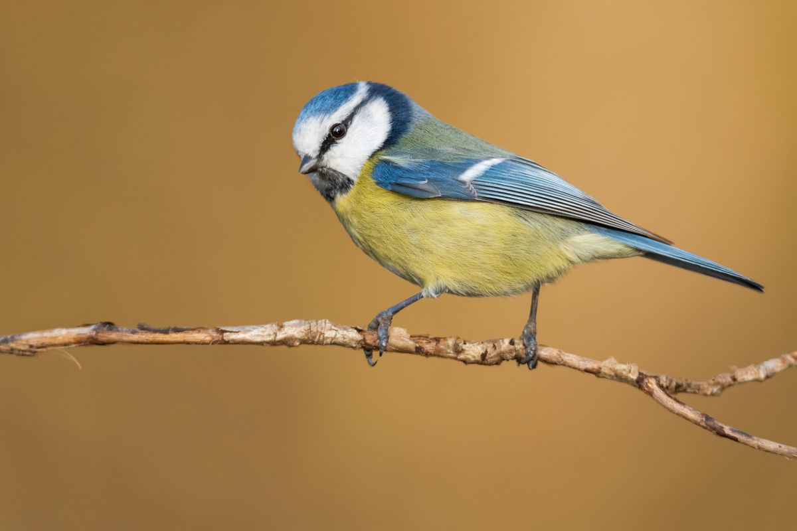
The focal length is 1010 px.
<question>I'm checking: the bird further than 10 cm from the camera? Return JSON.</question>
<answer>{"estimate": true}</answer>
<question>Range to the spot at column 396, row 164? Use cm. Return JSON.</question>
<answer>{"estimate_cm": 22.7}</answer>
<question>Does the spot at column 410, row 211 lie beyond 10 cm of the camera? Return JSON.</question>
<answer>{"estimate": true}</answer>
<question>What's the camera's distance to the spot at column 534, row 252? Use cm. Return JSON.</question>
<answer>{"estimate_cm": 22.4}</answer>
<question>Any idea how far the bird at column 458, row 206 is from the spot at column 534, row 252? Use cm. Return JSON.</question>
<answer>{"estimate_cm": 2.0}</answer>
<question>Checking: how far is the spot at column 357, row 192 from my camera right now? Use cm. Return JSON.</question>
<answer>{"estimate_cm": 22.6}</answer>
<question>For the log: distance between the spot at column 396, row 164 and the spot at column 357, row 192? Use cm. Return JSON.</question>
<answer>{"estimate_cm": 1.1}</answer>
